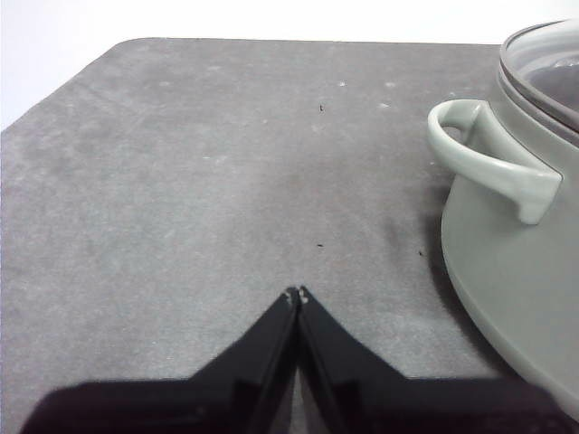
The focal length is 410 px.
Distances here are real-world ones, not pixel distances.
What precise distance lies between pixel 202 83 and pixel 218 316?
393 mm

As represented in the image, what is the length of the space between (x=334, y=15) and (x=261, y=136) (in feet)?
1.26

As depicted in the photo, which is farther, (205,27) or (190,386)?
(205,27)

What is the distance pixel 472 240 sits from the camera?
0.697 feet

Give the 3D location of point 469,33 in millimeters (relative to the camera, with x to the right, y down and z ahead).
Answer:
(301, -321, 717)

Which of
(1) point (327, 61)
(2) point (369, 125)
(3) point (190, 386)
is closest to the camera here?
(3) point (190, 386)

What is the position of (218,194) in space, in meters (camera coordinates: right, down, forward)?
(-0.066, -0.019, 0.350)

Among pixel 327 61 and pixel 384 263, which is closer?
pixel 384 263

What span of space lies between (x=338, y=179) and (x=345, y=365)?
0.970 ft

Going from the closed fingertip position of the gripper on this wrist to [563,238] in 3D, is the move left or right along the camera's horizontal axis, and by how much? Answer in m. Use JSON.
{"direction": "right", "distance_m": 0.102}

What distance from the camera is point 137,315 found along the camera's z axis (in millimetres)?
251

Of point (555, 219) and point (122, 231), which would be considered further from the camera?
point (122, 231)

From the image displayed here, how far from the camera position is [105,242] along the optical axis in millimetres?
302

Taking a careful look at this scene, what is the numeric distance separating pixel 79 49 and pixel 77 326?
592 mm

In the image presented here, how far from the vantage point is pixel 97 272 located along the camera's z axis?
278 mm

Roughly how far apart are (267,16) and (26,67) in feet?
1.26

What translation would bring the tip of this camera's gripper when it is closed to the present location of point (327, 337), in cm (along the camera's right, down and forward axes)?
(0.7, 0.1, -3.8)

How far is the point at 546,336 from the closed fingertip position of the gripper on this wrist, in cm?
11.6

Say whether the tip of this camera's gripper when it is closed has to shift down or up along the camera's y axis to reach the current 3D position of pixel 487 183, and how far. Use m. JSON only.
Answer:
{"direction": "up", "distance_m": 0.041}

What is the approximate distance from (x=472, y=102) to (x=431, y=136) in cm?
4.6

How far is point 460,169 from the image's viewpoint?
17.1cm

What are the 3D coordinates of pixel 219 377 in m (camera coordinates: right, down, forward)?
(-0.015, 0.031, 0.079)

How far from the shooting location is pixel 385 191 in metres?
0.36

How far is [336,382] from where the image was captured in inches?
2.96

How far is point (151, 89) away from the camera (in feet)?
1.75

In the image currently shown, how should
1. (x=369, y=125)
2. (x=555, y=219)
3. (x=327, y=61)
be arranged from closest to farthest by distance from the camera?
(x=555, y=219), (x=369, y=125), (x=327, y=61)

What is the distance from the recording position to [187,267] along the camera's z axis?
28.3 cm
